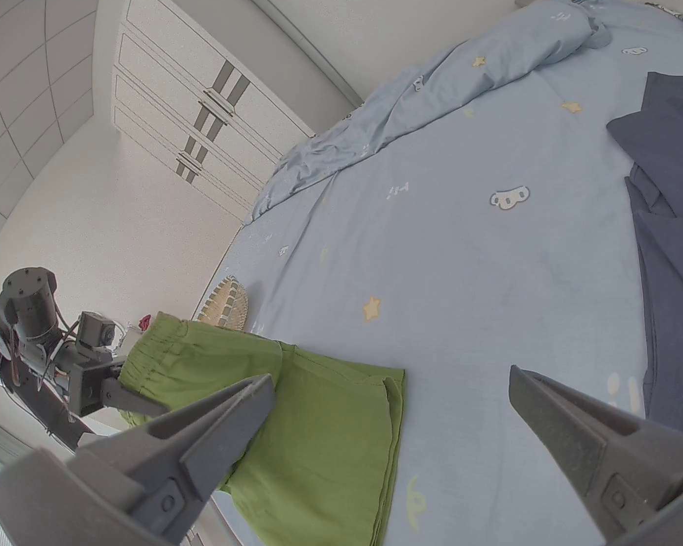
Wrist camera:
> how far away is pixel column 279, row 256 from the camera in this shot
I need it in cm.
Roughly 72.5 centimetres.
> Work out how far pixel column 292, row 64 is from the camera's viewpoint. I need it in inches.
49.4 inches.
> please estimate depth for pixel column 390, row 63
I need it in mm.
I'd say 1240 millimetres.
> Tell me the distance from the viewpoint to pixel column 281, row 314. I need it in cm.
Looks like 53.8 centimetres.
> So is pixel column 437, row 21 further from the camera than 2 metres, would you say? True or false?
False
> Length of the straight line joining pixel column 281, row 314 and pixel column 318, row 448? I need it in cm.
Just about 30.4 centimetres.
